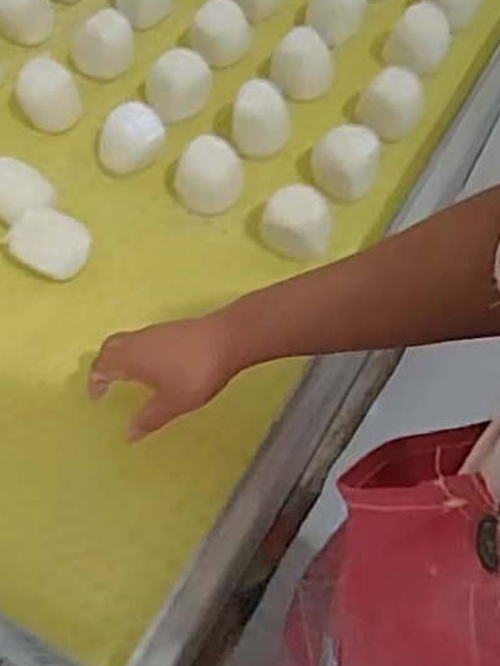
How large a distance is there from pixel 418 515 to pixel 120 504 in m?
0.365

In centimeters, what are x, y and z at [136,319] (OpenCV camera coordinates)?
(-10.8, -1.2, 71.7)

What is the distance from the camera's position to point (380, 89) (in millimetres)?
829

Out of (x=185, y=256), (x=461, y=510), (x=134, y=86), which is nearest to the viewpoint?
(x=461, y=510)

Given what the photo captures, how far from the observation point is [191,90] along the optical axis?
83.4cm

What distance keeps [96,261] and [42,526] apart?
0.848 ft

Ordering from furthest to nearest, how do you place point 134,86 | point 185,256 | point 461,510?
point 134,86 > point 185,256 > point 461,510

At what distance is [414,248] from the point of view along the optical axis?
471 millimetres

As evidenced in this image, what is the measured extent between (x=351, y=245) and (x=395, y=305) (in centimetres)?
32.4

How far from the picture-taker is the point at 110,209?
768 millimetres

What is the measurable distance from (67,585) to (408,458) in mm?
294

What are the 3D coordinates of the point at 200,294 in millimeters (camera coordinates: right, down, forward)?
(-49, -36, 739)

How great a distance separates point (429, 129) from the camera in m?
0.850

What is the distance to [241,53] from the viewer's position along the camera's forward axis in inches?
34.85

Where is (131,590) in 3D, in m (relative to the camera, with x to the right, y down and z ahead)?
(-0.095, 0.206, 0.597)

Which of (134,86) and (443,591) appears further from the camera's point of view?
(134,86)

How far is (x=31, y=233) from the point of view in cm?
69.3

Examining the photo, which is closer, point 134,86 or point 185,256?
point 185,256

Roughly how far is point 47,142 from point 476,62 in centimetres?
45.2

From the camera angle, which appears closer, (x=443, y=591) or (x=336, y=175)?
(x=443, y=591)

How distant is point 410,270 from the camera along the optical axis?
47.4 cm

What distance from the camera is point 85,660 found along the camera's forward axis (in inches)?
21.85

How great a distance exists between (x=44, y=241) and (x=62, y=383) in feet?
0.440
